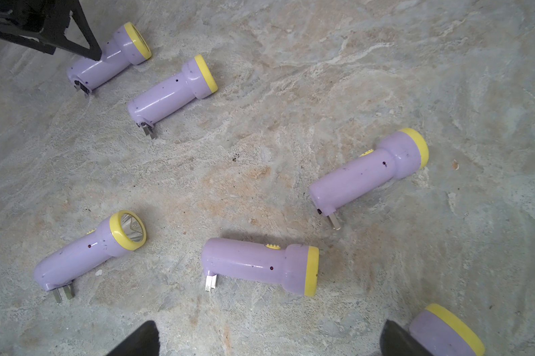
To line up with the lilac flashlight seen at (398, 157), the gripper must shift right.
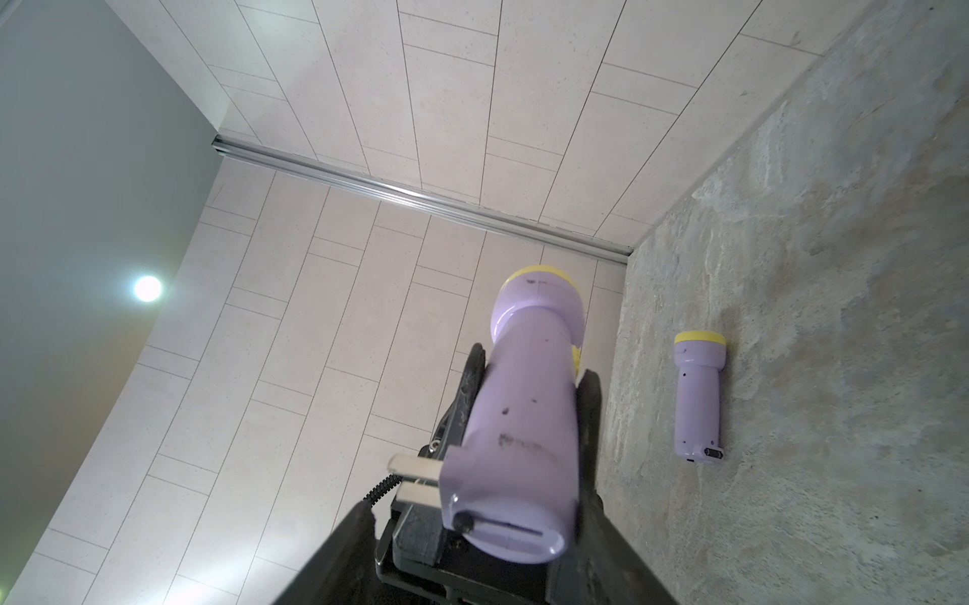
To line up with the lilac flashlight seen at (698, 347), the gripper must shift right.
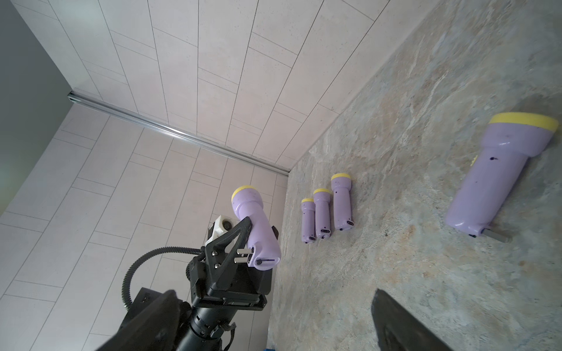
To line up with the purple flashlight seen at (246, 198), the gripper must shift left.
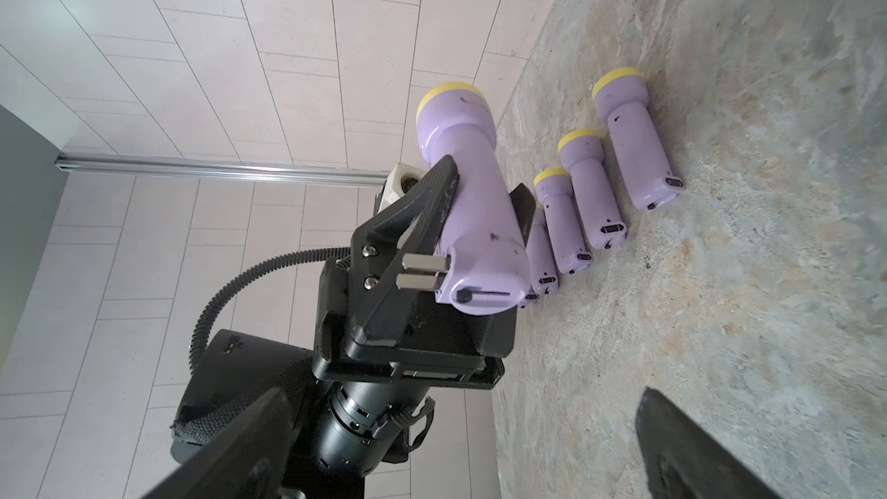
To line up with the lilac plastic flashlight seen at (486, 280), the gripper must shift right.
